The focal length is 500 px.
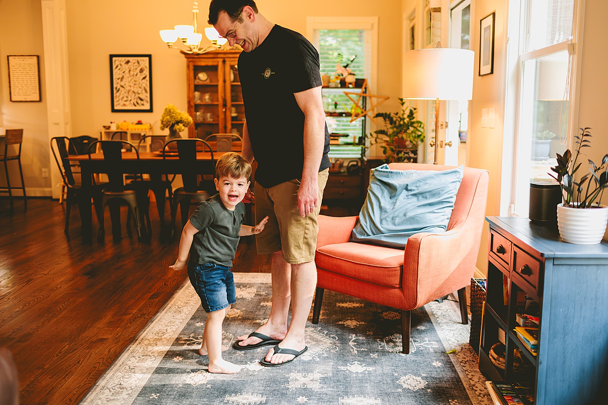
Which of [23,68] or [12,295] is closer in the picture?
[12,295]

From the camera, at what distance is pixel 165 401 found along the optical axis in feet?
6.15

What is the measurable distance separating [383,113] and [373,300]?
3.96 meters

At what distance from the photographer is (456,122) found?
4008 millimetres

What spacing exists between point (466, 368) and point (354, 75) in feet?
16.4

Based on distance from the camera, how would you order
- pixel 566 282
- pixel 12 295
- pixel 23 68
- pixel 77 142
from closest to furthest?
pixel 566 282
pixel 12 295
pixel 77 142
pixel 23 68

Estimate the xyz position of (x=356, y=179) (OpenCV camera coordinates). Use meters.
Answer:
(0.67, -0.29, 6.28)

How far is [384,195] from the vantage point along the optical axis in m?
2.75

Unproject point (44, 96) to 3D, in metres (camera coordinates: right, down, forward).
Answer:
(-3.58, -1.46, 6.83)

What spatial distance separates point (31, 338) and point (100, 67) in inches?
208

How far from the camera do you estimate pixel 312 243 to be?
2.18 metres

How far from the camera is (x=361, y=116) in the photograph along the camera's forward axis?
6.43 metres

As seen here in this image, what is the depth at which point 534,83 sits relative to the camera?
251 cm

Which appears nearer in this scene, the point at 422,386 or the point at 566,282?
the point at 566,282

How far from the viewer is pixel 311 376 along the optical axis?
81.3 inches

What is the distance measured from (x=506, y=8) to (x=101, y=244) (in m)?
3.63

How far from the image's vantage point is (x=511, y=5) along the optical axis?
2.61m

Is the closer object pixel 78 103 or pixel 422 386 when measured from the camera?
pixel 422 386

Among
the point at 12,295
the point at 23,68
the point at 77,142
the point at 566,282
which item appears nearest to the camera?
the point at 566,282

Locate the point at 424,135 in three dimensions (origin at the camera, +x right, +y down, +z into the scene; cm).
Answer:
(126, -70, 520)

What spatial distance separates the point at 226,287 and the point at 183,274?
145cm

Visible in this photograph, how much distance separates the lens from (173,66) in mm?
6777

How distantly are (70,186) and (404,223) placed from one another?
3.51m
